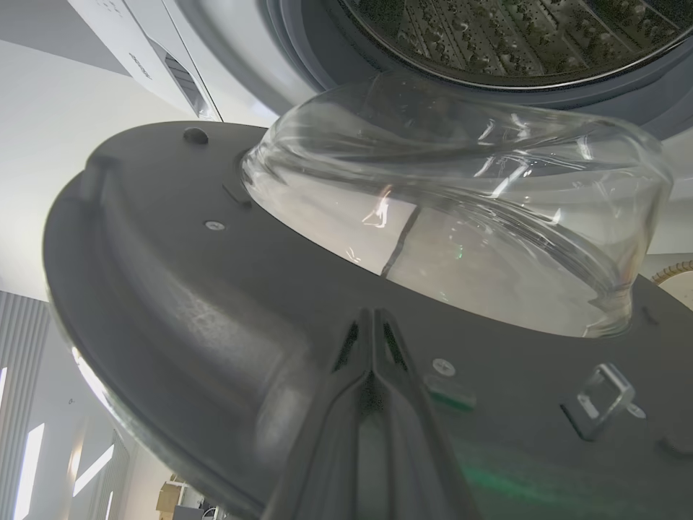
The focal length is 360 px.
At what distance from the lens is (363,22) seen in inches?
13.73

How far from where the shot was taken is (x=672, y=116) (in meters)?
0.24

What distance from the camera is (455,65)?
0.42 meters

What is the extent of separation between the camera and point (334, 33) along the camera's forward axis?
316 mm

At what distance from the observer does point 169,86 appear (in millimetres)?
391

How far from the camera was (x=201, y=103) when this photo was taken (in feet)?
1.36

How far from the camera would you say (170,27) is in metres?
0.28

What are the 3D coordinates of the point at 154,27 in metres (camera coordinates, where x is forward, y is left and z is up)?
(0.289, 0.156, 0.190)

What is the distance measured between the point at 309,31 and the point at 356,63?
8.6cm

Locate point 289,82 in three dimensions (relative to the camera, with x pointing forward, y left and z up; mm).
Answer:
(337, 53, 167)

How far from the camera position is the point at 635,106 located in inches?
10.95

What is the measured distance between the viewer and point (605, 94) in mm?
319

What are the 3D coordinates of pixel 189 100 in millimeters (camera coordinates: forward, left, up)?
(414, 180, 183)
